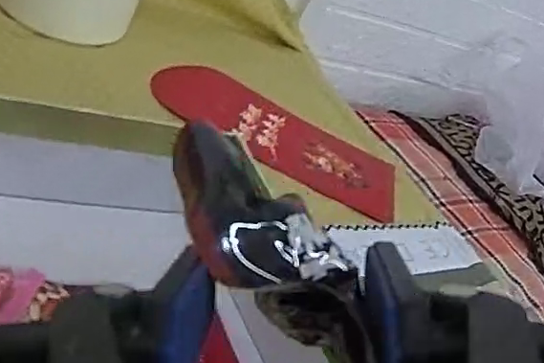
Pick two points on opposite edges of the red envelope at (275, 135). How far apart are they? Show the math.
Physical size ≈ 22.9 cm
Edge pixels: (157, 71), (394, 200)
Size in pixels = √((394 - 157)² + (200 - 71)²) = 270 px
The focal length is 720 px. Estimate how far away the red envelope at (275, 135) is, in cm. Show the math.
Depth = focal length × physical size / size in pixels = 720 × 22.9 / 270 = 61.1 cm
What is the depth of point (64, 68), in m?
0.532
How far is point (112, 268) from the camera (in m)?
0.376
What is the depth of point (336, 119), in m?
0.684
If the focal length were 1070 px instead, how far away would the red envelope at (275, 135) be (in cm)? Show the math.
Depth = focal length × physical size / size in pixels = 1070 × 22.9 / 270 = 90.8 cm
